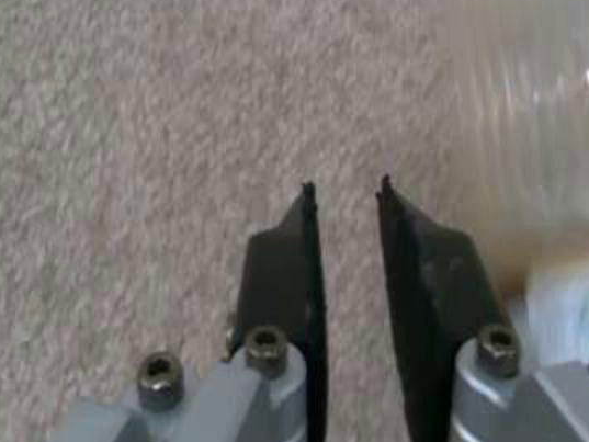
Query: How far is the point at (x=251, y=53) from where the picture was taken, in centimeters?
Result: 18.3 centimeters
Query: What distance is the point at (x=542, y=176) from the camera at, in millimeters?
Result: 178 millimeters
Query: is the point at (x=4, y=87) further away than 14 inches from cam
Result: no
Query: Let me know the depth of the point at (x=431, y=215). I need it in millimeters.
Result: 171 millimeters
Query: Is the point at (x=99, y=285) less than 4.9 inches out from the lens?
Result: no
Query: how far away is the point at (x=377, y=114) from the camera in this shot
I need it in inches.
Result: 7.1 inches
